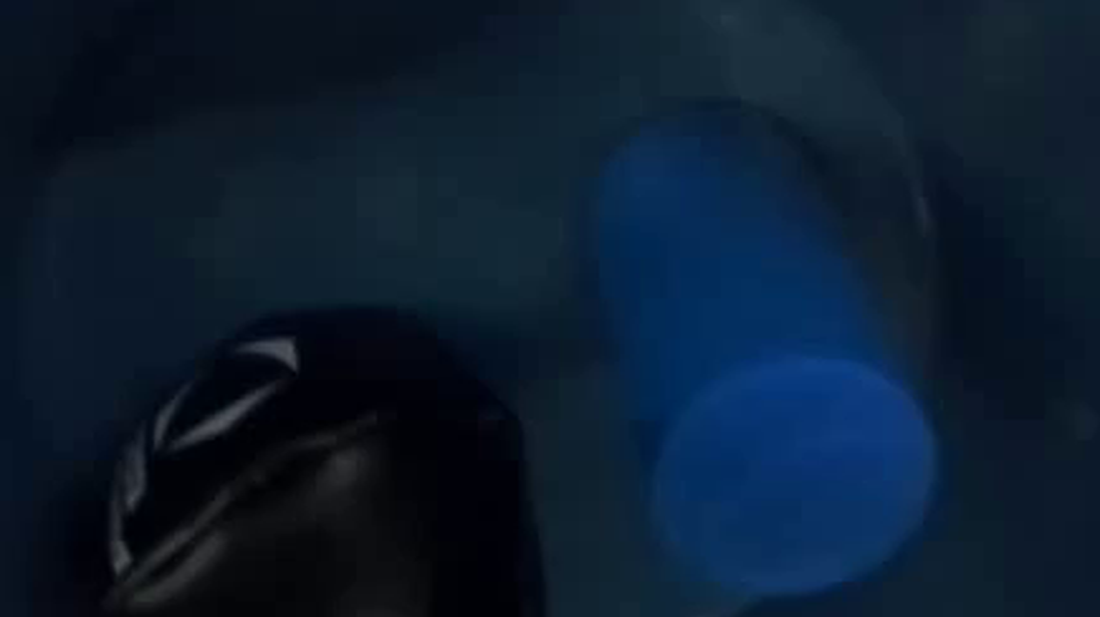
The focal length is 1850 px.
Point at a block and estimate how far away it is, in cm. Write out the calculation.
Location: (785, 421)
Endpoints: (624, 380), (879, 319)
Size in pixels = sqrt((879 - 624)**2 + (380 - 319)**2) = 262 px
True size ~ 2.8 cm
Distance = focal length * true size / size in pixels = 1850 * 2.8 / 262 = 19.8 cm
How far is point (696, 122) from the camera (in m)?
0.23
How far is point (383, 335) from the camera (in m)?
0.23
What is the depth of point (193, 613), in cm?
20.9
